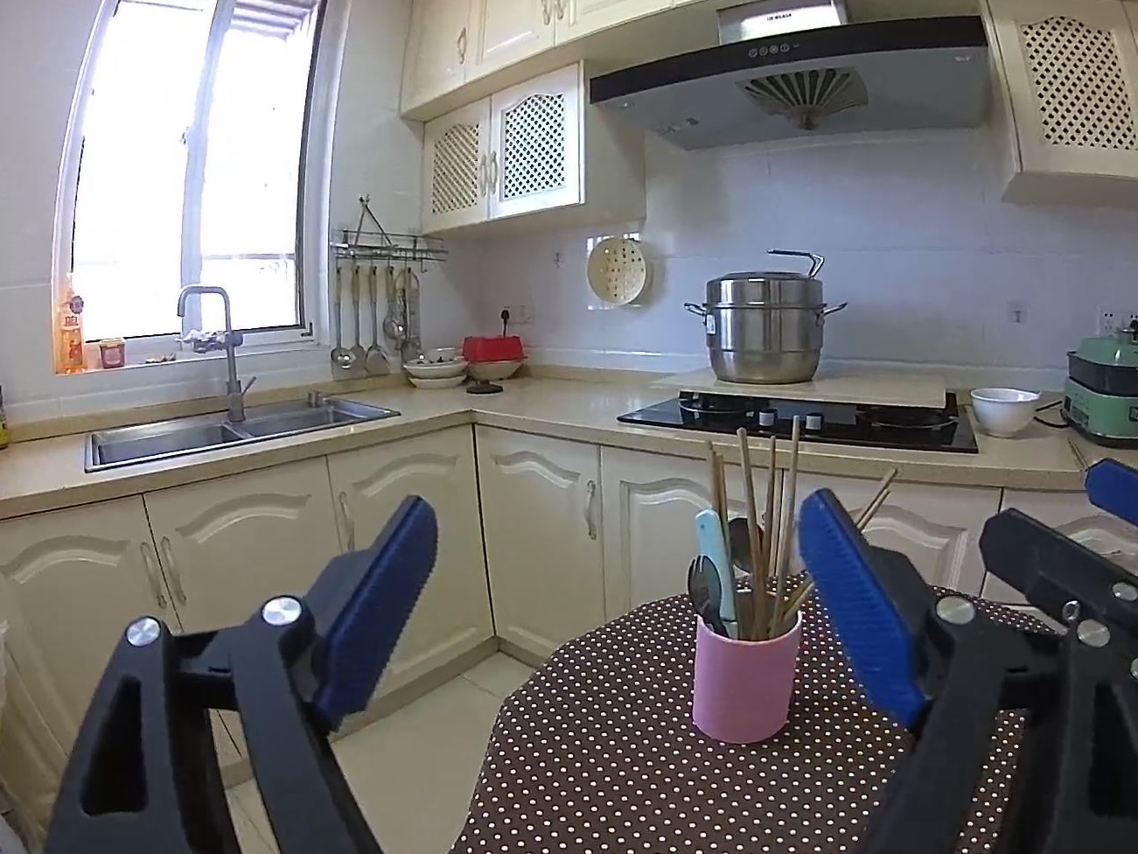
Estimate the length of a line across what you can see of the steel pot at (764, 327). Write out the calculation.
True size: about 29.1 cm
Edge pixels: (707, 354), (823, 301)
Apparent size = sqrt((823 - 707)^2 + (354 - 301)^2) = 128 px
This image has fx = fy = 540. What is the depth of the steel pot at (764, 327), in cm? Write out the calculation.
Depth = focal length * true size / apparent size = 540 * 29.1 / 128 = 122.8 cm
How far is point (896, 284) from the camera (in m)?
1.271
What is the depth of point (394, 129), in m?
1.692
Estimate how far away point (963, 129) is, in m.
1.104
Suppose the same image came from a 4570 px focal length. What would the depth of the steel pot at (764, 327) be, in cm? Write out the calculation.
Depth = focal length * true size / apparent size = 4570 * 29.1 / 128 = 1039.0 cm
